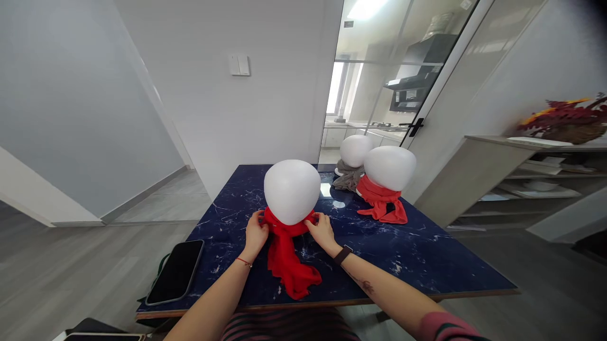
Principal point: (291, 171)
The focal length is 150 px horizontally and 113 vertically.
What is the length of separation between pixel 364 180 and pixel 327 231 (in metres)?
0.353

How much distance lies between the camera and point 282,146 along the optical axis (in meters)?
0.863

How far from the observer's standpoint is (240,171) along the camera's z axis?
2.858ft

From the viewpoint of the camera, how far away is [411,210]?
0.573 meters

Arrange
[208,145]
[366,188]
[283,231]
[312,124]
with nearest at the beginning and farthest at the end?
[283,231], [366,188], [312,124], [208,145]

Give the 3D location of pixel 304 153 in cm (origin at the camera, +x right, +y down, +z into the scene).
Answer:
(7.7, -14.2, 87.5)

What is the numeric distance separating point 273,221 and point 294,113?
0.707m

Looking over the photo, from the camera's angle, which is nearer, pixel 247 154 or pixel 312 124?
pixel 312 124

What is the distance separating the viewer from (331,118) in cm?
314.2

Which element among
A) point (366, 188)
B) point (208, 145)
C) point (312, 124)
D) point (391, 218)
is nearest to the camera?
point (391, 218)

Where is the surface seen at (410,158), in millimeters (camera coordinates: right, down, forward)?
(412, -60, 511)

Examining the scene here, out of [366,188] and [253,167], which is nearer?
[366,188]

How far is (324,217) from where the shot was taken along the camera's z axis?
0.452 metres

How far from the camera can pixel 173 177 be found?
2.261 m

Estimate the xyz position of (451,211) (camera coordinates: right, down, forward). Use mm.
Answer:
(1231, 417, 1127)

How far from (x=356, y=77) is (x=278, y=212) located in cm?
356.8

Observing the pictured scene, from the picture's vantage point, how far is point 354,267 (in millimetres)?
326

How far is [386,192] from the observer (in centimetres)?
57.7

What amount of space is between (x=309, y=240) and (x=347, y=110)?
3.348m

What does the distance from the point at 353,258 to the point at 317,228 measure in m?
0.114

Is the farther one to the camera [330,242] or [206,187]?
[206,187]

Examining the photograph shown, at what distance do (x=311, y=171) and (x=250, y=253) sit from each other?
0.301 meters

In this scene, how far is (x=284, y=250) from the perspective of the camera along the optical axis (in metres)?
0.374
